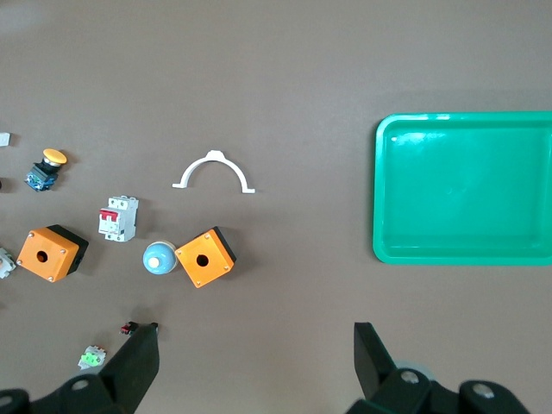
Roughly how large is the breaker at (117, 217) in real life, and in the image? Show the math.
Physical size ≈ 8.2 cm
Edge pixels: (115, 241), (120, 195)
Size in pixels = √((120 − 115)² + (241 − 195)²) = 46 px
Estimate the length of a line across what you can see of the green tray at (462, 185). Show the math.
Physical size ≈ 26.2 cm
Edge pixels: (462, 113), (462, 264)
Size in pixels = 264 − 113 = 151 px
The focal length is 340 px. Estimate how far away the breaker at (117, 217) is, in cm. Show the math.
Distance from the camera = focal length × physical size / size in pixels = 340 × 8.2 / 46 = 60.6 cm
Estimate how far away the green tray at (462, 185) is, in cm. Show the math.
Distance from the camera = focal length × physical size / size in pixels = 340 × 26.2 / 151 = 59.0 cm
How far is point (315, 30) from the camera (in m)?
0.576
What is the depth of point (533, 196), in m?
0.588
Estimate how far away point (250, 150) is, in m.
0.612
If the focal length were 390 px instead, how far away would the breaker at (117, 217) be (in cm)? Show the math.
Distance from the camera = focal length × physical size / size in pixels = 390 × 8.2 / 46 = 69.5 cm
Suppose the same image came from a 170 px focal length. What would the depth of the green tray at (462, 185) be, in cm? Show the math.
Distance from the camera = focal length × physical size / size in pixels = 170 × 26.2 / 151 = 29.5 cm
